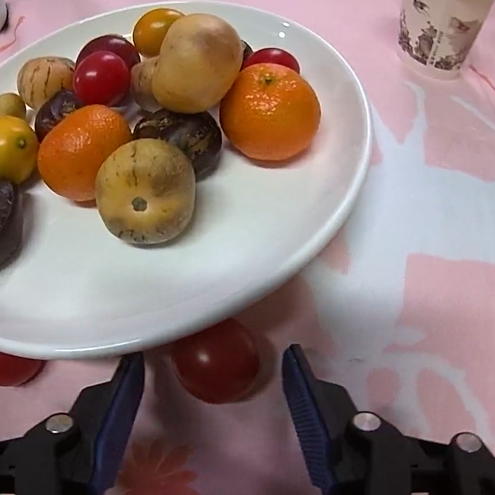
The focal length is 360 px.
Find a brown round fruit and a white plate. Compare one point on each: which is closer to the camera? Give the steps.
Brown round fruit: at (146, 184), depth: about 12.1 cm
White plate: at (78, 292), depth: about 14.2 cm
Compare the depths: 12.1 < 14.2
Closer to the camera: brown round fruit
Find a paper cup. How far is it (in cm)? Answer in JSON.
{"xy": [447, 0], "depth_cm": 13.8}
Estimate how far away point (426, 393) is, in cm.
11.6
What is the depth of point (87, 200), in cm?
16.4
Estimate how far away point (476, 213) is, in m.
0.14
